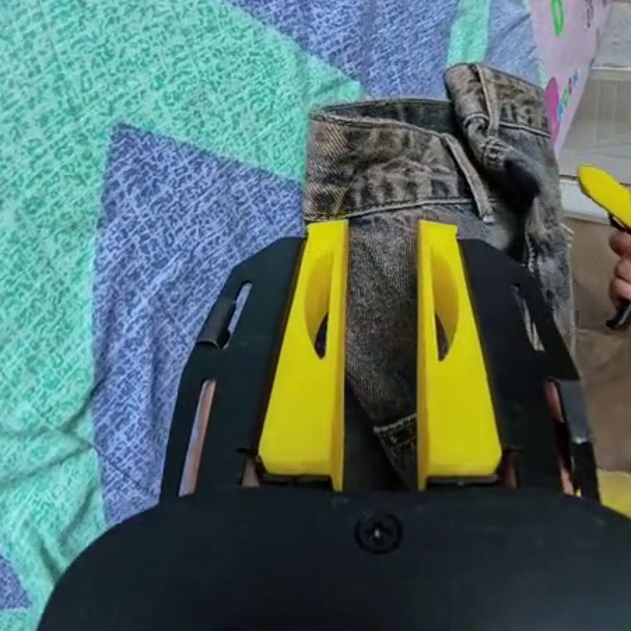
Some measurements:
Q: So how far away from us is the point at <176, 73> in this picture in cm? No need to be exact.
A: 13 cm, roughly.
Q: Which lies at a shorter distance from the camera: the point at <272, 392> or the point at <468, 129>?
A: The point at <272, 392>, it seems.
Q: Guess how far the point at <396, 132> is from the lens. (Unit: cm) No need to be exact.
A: Approximately 19 cm.
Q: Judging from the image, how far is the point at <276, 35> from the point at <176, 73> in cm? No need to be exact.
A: Roughly 5 cm.
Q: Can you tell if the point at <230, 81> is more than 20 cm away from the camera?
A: nope
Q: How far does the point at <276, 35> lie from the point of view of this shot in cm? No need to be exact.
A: Close to 14 cm.
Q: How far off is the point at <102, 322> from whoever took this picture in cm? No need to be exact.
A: Its depth is about 14 cm.
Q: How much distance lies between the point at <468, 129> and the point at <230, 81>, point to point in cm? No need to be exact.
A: Looks like 15 cm.
